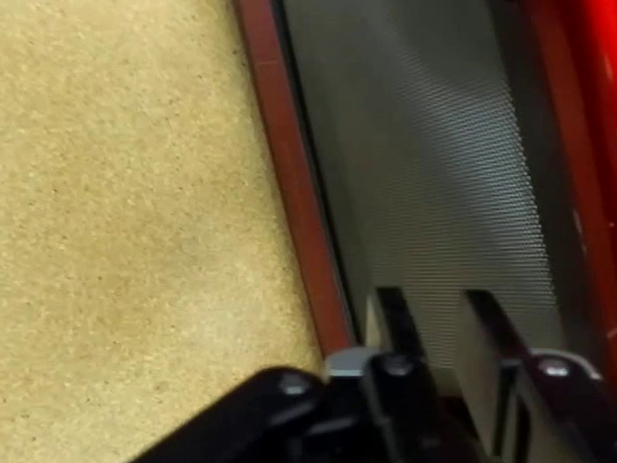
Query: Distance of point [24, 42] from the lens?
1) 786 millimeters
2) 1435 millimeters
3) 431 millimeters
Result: 3)
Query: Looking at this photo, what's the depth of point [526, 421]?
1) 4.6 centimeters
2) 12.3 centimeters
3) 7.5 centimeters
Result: 2)
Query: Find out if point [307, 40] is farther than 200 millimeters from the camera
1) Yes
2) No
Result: 1)
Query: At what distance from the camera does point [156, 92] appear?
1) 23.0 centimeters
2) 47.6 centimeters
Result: 2)
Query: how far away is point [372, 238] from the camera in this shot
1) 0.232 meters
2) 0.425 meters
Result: 2)
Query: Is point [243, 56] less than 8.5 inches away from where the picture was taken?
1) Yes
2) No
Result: 2)
